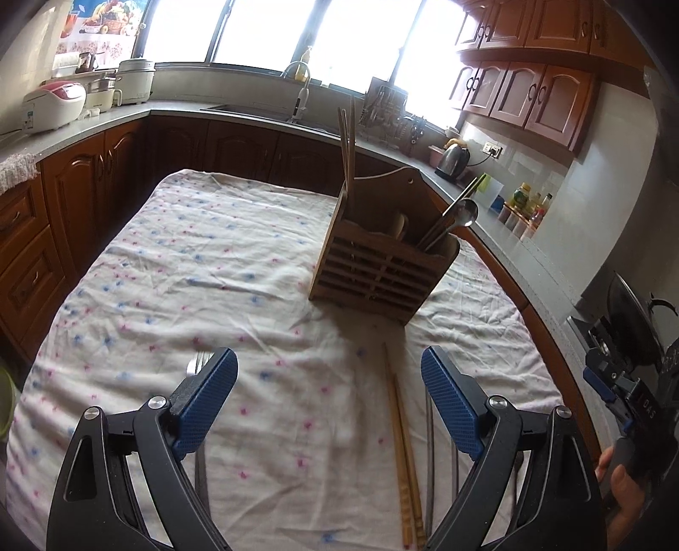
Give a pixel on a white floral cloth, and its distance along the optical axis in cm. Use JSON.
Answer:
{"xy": [191, 271], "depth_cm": 29.8}

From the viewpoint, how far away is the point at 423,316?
0.377 m

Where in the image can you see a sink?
[257, 112]

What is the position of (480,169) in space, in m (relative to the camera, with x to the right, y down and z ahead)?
(1.033, -0.731, 1.428)

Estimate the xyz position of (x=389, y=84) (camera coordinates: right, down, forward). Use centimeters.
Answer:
(39.0, -119.9, 125.8)

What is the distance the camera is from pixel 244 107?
4.497 feet

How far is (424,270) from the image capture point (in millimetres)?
291

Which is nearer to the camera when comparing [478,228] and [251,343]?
[251,343]

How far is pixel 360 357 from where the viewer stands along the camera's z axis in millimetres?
282

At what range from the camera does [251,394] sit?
0.211 m

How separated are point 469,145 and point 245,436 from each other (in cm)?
211.4

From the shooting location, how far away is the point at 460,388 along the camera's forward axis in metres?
0.078

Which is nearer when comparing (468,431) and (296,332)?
(468,431)

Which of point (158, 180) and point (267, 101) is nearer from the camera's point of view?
point (158, 180)

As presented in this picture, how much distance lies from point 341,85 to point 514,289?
1.693m

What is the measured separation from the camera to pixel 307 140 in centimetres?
110.1

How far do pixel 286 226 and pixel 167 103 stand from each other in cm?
146.3

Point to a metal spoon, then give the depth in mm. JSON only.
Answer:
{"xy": [460, 216], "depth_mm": 296}

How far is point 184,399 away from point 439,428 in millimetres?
269

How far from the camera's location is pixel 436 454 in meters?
0.209

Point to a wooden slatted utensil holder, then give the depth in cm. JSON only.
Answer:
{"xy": [377, 263], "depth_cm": 29.3}
